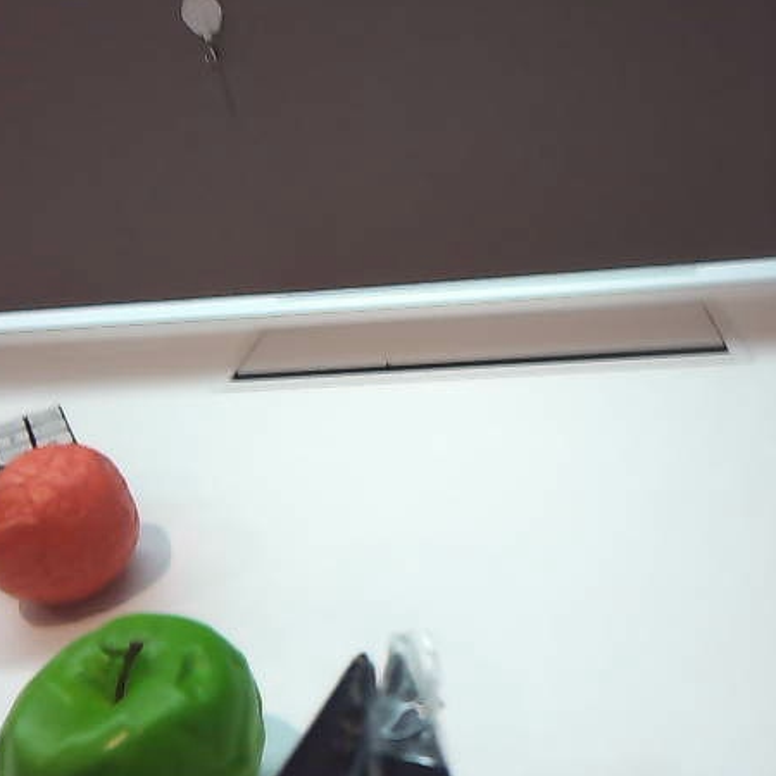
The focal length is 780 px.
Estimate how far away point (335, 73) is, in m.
0.614
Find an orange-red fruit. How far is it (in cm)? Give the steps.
Position in the image: (57, 521)
Opposite edges: (19, 456), (89, 594)
Size in pixels = √((89 − 19)² + (594 − 456)²) = 155 px
Physical size ≈ 7.4 cm
Depth = focal length × physical size ÷ size in pixels = 780 × 7.4 ÷ 155 = 37.2 cm
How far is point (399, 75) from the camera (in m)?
0.612
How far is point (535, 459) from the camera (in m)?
0.465
